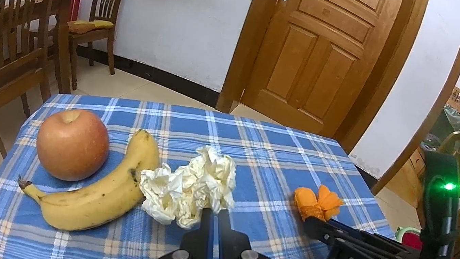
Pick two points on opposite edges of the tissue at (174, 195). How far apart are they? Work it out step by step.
Physical size ≈ 6.5 cm
Edges: (142, 208), (235, 172)
Size in pixels = sqrt((235 - 142)^2 + (208 - 172)^2) = 100 px
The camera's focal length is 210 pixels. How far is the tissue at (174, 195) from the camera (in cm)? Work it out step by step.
Depth = focal length * physical size / size in pixels = 210 * 6.5 / 100 = 13.7 cm
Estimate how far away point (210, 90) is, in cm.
140.6
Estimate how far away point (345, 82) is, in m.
1.173
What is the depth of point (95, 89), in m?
1.293
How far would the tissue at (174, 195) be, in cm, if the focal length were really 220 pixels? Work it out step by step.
Depth = focal length * physical size / size in pixels = 220 * 6.5 / 100 = 14.3 cm
